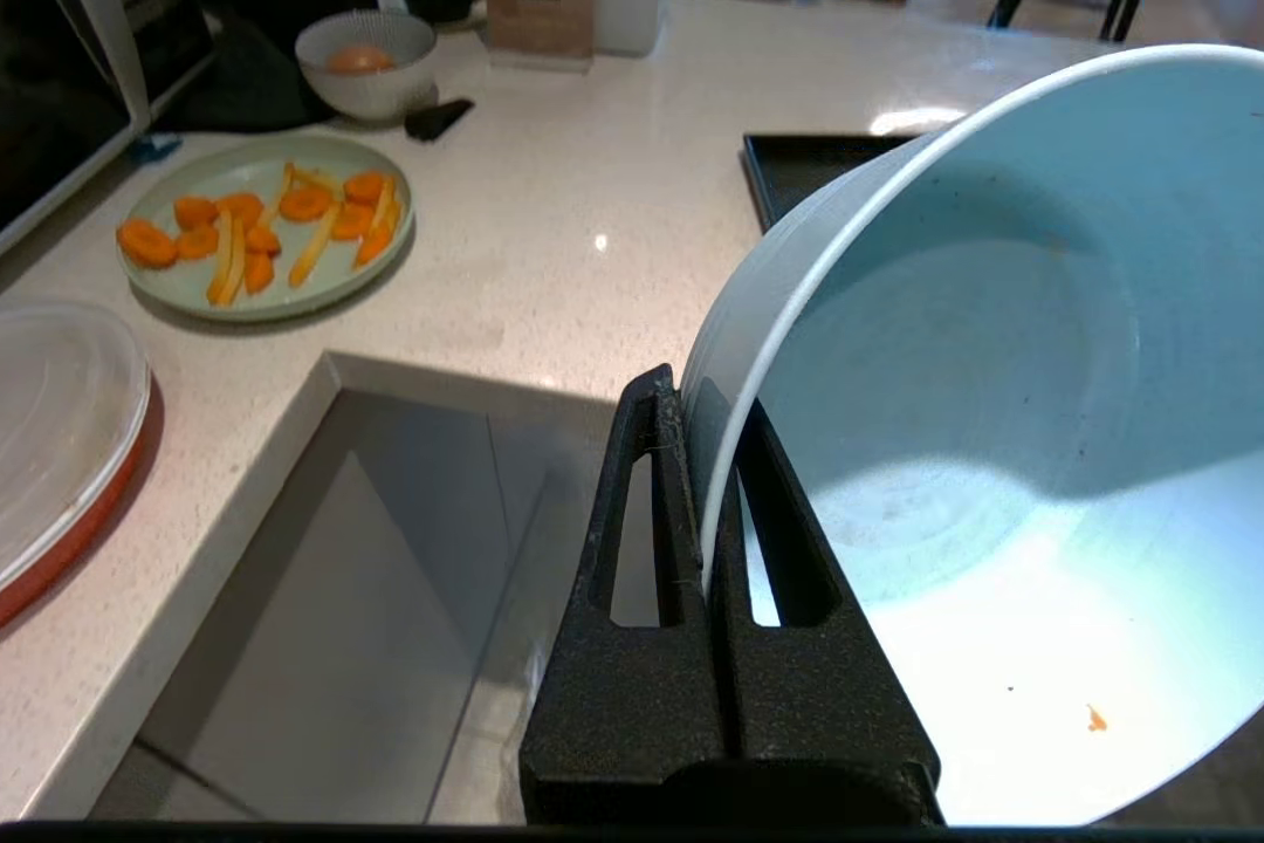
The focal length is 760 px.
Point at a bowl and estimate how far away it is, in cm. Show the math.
Pixel: (378, 95)
Edge pixels: (300, 66), (430, 66)
Apparent size = 430 - 300 = 130 px
Real size ≈ 10.0 cm
Depth = focal length * real size / apparent size = 760 * 10.0 / 130 = 58.5 cm
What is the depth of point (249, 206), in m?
0.545
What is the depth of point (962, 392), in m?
0.161
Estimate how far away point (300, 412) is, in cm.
46.6
